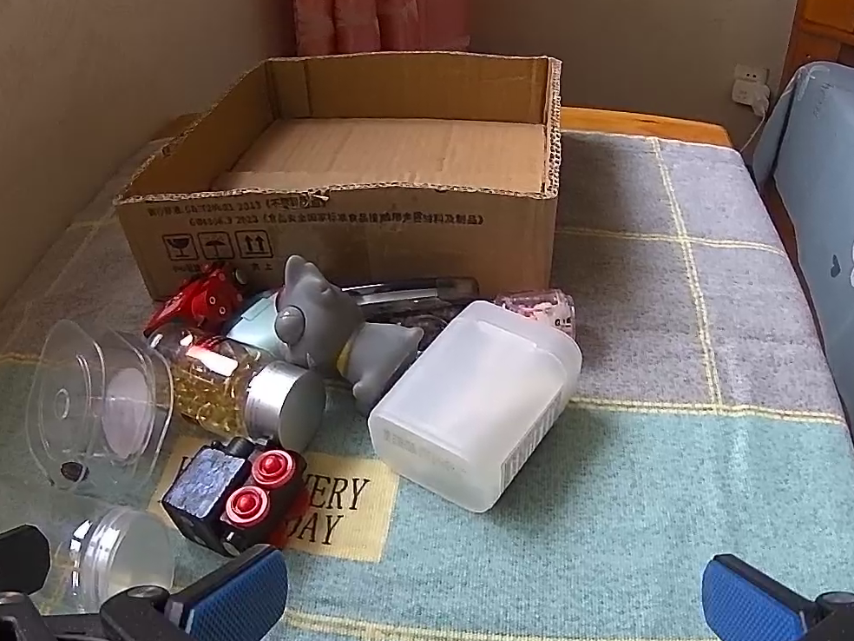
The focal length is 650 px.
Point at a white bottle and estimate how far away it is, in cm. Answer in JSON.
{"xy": [463, 419], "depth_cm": 26.1}
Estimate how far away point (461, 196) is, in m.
0.306
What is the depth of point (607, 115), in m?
0.550
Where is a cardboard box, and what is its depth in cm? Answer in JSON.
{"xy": [366, 164], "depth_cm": 44.7}
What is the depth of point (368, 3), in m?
0.720
